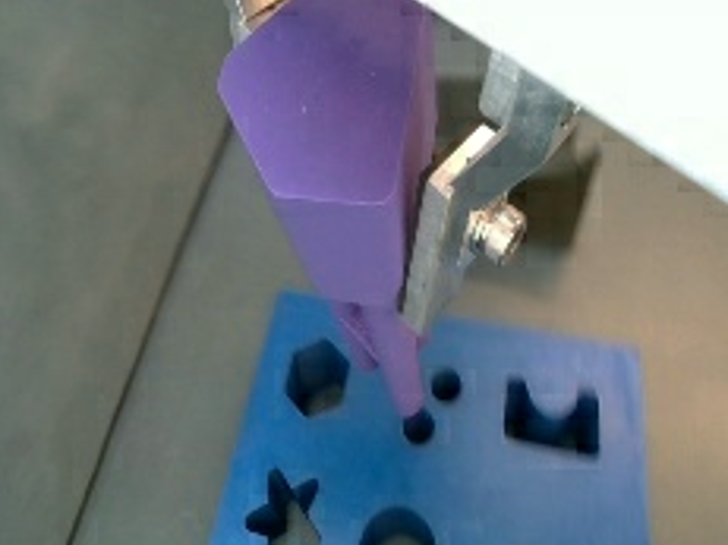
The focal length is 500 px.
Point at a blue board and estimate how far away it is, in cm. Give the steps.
Position in the image: (524, 499)
Edge pixels: (222, 508), (644, 508)
Size in pixels = 644 - 222 = 422 px
True size ≈ 23.0 cm
Distance = focal length · true size / size in pixels = 500 · 23.0 / 422 = 27.3 cm
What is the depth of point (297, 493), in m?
0.296
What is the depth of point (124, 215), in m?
0.420
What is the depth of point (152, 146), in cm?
44.7
